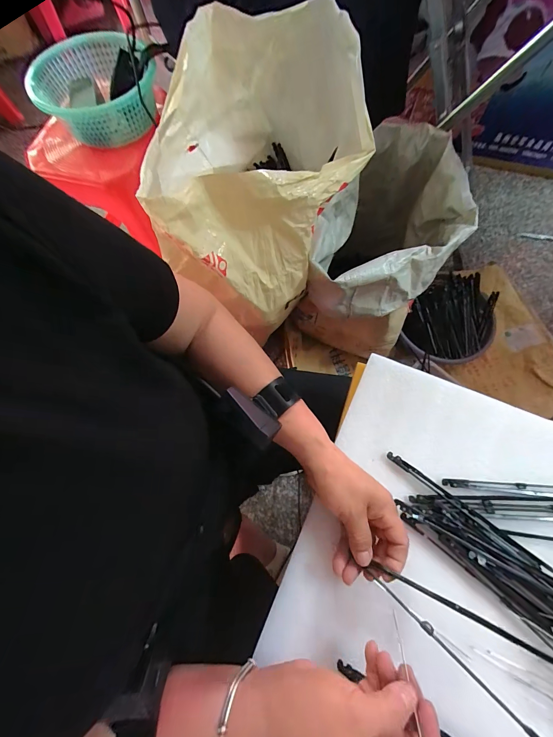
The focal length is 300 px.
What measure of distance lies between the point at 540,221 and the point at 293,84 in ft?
3.501

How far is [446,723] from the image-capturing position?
0.287 m

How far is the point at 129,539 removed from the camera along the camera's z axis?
1.178 ft

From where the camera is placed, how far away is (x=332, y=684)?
242 millimetres

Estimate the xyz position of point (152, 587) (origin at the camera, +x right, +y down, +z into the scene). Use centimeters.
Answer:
(-14.2, 25.2, 34.5)

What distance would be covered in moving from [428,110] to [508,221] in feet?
1.562

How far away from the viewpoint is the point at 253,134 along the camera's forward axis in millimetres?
604

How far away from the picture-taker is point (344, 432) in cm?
37.9

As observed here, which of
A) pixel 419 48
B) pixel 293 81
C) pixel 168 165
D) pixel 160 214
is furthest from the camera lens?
pixel 419 48

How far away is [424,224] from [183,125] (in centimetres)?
49.8

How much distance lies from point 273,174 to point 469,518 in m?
0.469

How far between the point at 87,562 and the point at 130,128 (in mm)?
751

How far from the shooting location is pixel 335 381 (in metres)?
0.523

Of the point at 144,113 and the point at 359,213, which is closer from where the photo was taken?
the point at 144,113

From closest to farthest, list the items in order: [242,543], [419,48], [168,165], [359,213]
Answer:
1. [168,165]
2. [242,543]
3. [359,213]
4. [419,48]

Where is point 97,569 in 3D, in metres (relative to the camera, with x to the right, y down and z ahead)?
(-0.201, 0.226, 0.336)

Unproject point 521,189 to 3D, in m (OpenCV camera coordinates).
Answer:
(0.909, -0.664, 1.113)

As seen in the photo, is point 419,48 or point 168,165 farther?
point 419,48

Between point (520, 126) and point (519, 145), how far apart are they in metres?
0.066

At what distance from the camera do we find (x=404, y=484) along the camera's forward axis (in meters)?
0.353

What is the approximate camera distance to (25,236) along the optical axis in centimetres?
23.3

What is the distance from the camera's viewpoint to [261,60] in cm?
47.6
